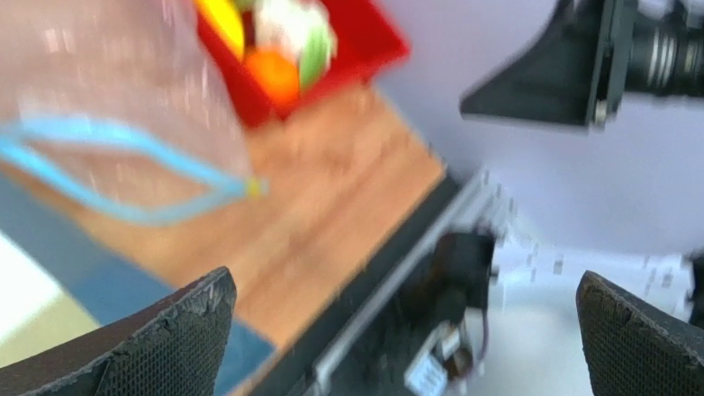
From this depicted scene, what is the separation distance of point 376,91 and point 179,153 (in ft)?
1.365

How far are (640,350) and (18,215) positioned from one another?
401mm

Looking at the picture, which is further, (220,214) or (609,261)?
(220,214)

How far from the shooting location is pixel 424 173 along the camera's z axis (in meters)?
0.846

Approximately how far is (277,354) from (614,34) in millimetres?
430

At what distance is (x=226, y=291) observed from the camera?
150mm

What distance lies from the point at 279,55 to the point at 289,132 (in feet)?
0.320

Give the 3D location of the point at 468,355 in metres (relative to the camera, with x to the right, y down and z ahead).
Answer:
(0.144, 0.194, 0.704)

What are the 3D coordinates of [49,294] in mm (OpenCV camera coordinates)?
(-187, 60, 379)

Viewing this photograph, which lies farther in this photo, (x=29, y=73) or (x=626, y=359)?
(x=29, y=73)

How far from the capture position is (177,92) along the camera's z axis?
0.589m

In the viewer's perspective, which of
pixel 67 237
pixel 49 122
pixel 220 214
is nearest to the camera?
pixel 67 237

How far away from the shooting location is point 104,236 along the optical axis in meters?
0.558

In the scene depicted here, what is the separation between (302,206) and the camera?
0.698 metres

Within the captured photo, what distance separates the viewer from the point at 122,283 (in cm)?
43.9

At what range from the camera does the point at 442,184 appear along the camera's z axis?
0.868 meters

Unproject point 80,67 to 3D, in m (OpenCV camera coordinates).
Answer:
(-0.250, -0.120, 0.569)

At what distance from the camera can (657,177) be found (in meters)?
0.794

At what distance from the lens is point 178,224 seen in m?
0.602

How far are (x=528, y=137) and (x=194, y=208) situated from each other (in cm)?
50.6

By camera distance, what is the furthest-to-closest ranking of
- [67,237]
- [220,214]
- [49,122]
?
[220,214] → [49,122] → [67,237]

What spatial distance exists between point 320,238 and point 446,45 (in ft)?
1.196

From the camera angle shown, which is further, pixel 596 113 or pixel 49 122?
pixel 49 122
